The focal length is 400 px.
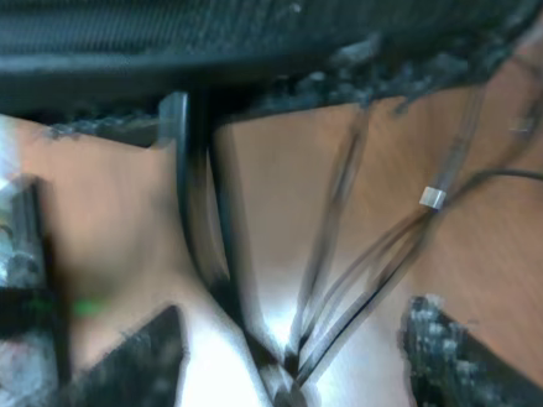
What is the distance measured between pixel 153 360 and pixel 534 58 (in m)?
0.421

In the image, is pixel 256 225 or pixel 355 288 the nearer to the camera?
pixel 355 288

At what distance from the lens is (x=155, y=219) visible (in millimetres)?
495

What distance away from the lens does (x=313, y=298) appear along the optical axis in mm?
381

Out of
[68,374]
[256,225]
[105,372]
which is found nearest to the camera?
[105,372]

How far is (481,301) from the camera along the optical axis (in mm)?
320

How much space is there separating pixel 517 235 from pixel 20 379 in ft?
1.786

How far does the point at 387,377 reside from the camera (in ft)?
1.095

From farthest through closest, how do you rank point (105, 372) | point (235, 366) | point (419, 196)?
point (235, 366), point (419, 196), point (105, 372)

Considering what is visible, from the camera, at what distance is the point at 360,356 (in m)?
0.348

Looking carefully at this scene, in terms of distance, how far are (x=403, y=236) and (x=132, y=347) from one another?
32.4 centimetres

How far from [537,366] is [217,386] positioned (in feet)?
0.913

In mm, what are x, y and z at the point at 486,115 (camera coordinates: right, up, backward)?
(200, 82, -362)

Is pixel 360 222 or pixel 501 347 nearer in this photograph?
pixel 501 347

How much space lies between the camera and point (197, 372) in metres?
0.411

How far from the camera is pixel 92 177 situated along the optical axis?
0.569 m

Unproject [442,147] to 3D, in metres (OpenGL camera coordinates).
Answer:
(0.161, 0.053, -0.371)

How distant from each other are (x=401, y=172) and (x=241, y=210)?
0.174 meters

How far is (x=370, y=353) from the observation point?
1.133ft

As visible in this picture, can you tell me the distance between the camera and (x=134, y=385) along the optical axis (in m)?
0.068

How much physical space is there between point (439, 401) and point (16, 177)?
72.1 cm

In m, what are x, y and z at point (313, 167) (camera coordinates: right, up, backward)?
(0.045, 0.038, -0.423)

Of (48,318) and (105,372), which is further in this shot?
(48,318)
